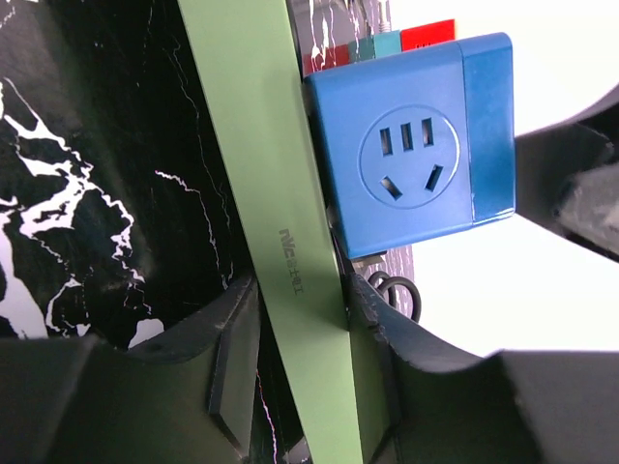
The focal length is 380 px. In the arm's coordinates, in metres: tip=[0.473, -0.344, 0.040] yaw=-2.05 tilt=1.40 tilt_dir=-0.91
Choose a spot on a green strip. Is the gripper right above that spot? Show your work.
Green strip: pixel (242, 38)
Where the gripper would land: (244, 286)
Error right in the image ≈ -0.064 m
Error up in the image ≈ 0.060 m
Image right, in the arm's axes = (cos(yaw), sin(yaw)) = (cos(-2.05), sin(-2.05)) = (-0.461, -0.887)
Image up, in the arm's axes = (-sin(yaw), cos(yaw)) = (0.887, -0.461)
Move = error right × image right + error up × image up = -0.064 × (-0.461, -0.887) + 0.060 × (0.887, -0.461) = (0.083, 0.029) m
New position = tip + move = (0.473, -0.344) + (0.083, 0.029) = (0.556, -0.315) m
Length of the move = √(0.083² + 0.029²) = 0.088 m
Lined up (within 0.02 m)? 0.088 ≥ 0.02, so no
